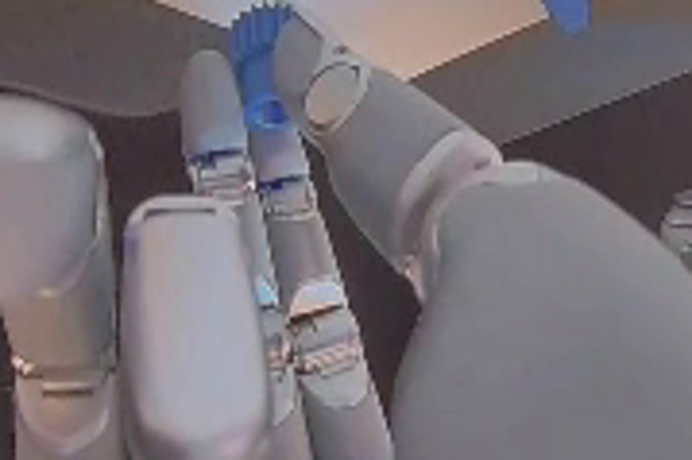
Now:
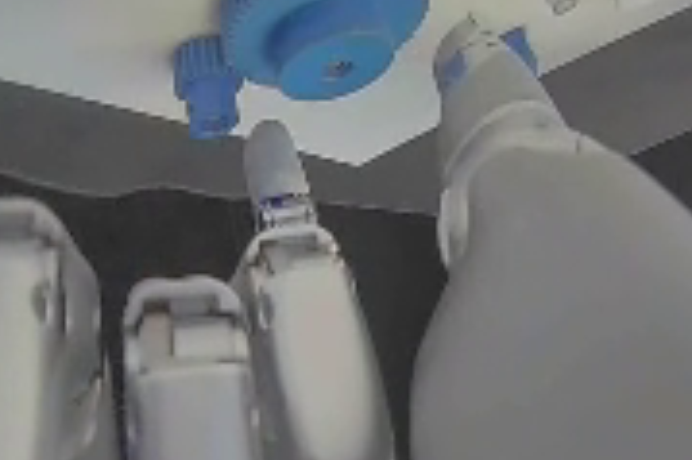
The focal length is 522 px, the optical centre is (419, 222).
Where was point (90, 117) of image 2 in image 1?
[137, 20]
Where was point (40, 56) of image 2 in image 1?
out of view
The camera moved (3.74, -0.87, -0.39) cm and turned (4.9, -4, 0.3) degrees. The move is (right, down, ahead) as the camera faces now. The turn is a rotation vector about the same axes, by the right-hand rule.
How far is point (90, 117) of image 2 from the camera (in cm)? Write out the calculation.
In image 1: (137, 20)
Lens distortion: too large to triangulate
Depth by eye: about 16.6 cm
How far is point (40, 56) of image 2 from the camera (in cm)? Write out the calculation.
In image 1: out of view, so can't triangulate
Depth by eye: about 12.4 cm
